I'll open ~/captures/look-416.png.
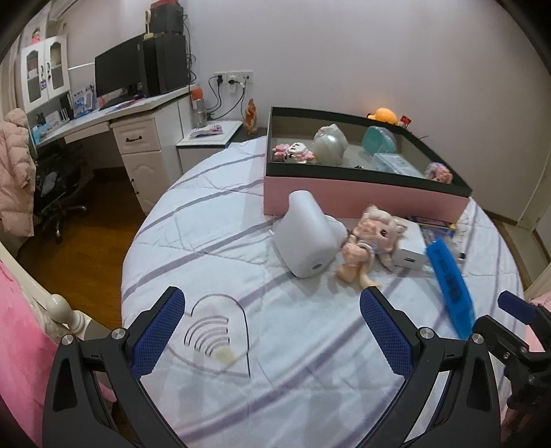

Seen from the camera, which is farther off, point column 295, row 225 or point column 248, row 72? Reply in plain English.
Point column 248, row 72 is deeper.

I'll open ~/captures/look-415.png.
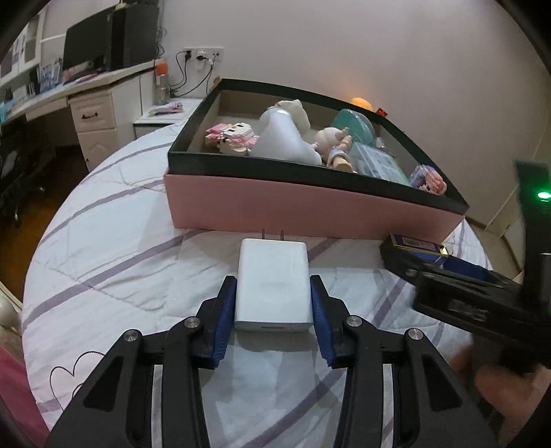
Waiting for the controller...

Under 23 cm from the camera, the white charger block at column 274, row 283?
yes

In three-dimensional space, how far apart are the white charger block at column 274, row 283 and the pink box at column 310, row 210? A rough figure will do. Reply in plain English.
Estimated: 6 cm.

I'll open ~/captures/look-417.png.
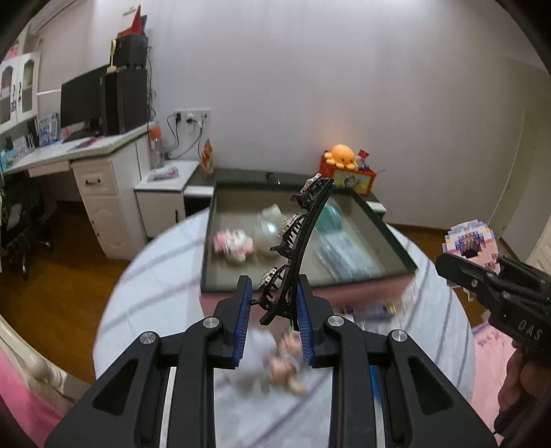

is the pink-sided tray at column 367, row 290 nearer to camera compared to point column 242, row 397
no

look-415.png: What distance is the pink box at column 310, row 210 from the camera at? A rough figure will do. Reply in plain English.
The camera is 14 cm from the pink box at column 310, row 210.

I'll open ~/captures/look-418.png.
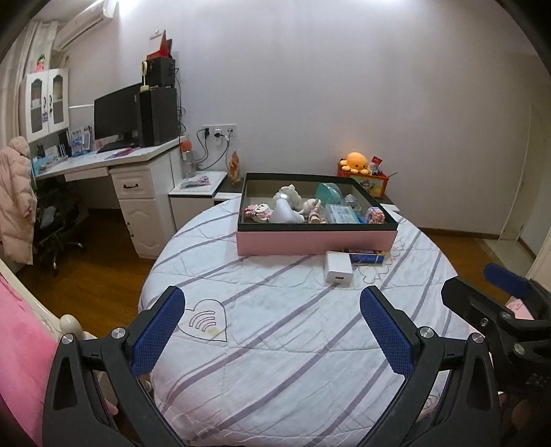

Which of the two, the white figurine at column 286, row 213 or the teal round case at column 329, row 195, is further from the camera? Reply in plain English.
The teal round case, I'd say.

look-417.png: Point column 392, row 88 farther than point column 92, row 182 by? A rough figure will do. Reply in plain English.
26 cm farther.

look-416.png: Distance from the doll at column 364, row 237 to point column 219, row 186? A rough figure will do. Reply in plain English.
Straight line: 18 cm.

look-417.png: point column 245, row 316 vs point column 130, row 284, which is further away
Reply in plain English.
Farther: point column 130, row 284

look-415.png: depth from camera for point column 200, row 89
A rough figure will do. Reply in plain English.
Point column 200, row 89 sits about 105 cm away.

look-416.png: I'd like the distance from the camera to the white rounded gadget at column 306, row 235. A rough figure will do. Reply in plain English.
Somewhere near 15 cm.

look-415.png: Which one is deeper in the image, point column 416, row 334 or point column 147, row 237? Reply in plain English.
It would be point column 147, row 237.

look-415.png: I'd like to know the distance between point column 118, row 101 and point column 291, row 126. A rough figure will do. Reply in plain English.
They're about 98 cm apart.

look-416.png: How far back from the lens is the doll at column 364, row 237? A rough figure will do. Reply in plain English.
I'd say 16 cm.

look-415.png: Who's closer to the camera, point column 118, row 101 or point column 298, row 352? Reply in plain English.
Point column 298, row 352 is in front.

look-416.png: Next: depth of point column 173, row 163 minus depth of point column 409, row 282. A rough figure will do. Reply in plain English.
It's 91 cm deeper.

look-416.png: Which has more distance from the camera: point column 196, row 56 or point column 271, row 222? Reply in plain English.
Point column 196, row 56 is more distant.

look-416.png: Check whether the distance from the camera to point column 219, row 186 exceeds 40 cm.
no

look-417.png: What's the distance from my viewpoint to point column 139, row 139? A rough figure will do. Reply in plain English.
It's roughly 96 cm from the lens.

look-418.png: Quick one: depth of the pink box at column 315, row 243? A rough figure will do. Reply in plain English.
I'd estimate 34 cm.

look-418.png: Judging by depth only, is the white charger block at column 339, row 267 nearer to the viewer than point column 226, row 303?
no

